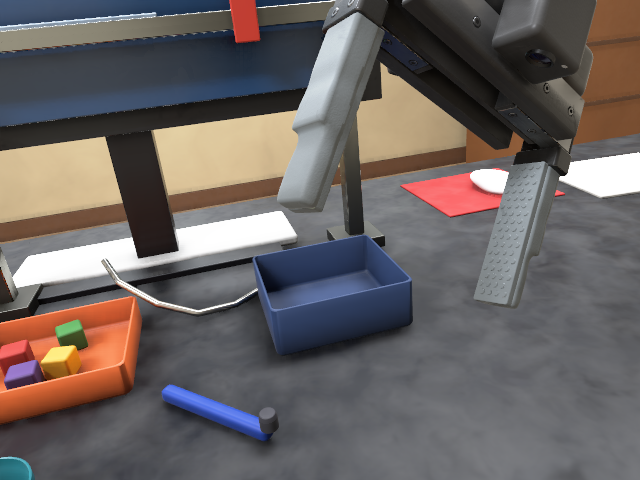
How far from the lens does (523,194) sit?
0.797 ft

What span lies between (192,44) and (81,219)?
297.4 cm

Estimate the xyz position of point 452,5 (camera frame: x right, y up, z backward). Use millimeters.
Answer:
(50, 89, -184)

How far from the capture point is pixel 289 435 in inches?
15.42

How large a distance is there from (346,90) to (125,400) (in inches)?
15.47

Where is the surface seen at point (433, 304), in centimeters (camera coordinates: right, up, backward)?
(13.0, -7.4, -55.2)

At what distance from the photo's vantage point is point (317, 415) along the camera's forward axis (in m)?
0.409

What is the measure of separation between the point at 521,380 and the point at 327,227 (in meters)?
0.438

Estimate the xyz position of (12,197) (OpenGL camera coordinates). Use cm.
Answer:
(-195.4, 27.0, -307.4)

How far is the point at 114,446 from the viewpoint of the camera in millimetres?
399

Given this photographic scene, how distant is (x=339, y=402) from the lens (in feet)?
1.381

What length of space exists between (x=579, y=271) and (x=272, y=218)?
467 mm

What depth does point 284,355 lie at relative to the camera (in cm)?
48.8

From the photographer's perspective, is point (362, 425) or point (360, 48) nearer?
point (360, 48)

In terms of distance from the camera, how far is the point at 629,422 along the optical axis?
37.0 centimetres

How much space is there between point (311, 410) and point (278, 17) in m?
0.452

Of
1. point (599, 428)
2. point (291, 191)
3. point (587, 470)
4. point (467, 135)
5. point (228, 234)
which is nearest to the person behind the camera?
point (291, 191)

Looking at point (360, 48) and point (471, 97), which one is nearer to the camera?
point (360, 48)

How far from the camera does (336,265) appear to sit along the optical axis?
24.52 inches

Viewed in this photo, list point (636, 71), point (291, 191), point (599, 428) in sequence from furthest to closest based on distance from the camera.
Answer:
point (636, 71), point (599, 428), point (291, 191)

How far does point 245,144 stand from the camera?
3.338 m

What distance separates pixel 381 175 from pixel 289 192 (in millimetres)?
3558

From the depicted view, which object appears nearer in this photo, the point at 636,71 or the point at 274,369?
the point at 274,369
